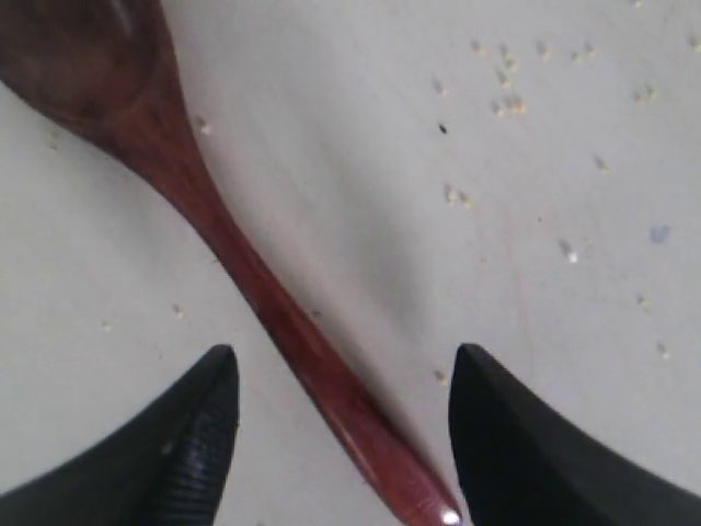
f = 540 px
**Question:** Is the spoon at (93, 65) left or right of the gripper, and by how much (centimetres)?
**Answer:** 5.7 cm to the left

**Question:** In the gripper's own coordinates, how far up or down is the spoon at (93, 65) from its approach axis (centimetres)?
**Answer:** 6.6 cm up

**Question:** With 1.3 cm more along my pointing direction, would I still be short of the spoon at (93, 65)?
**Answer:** yes

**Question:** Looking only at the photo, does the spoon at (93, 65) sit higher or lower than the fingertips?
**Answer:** higher

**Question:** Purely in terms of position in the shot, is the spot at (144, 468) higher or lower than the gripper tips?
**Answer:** lower

